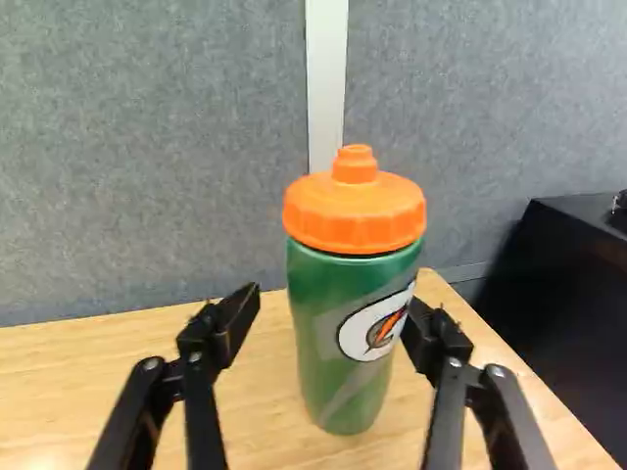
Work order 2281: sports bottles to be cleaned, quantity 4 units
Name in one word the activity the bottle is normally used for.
Drinking
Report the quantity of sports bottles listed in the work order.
4 units
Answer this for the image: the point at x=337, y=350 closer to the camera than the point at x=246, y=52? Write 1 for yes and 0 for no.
1
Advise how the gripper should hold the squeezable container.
Gently, around its sides
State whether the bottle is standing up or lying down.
Standing upright
